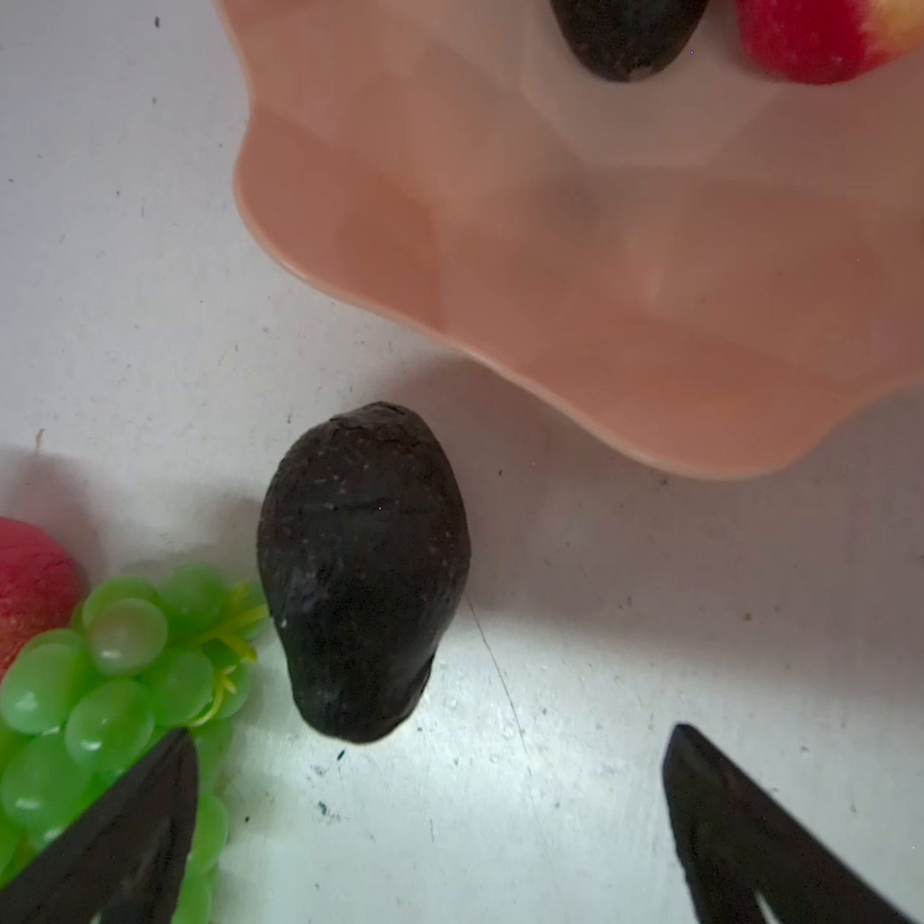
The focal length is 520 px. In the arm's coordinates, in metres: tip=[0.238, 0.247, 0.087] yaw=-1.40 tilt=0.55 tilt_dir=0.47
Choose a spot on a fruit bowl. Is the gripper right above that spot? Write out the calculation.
Fruit bowl: pixel (716, 248)
Where the gripper would land: (460, 636)
Gap right in the picture: about 0.073 m
Gap up in the picture: about 0.107 m
Picture right, in the arm's axes = (cos(yaw), sin(yaw)) = (cos(-1.40), sin(-1.40)) = (0.170, -0.985)
Picture up, in the arm's axes = (-sin(yaw), cos(yaw)) = (0.985, 0.170)
Move = gap right * picture right + gap up * picture up = 0.073 * (0.170, -0.985) + 0.107 * (0.985, 0.170) = (0.118, -0.054) m
Target = tip + move = (0.238, 0.247) + (0.118, -0.054) = (0.356, 0.193) m
Distance to move = sqrt(0.118^2 + (-0.054)^2) = 0.130 m
Lined up (within 0.02 m)? 0.130 >= 0.02, so no
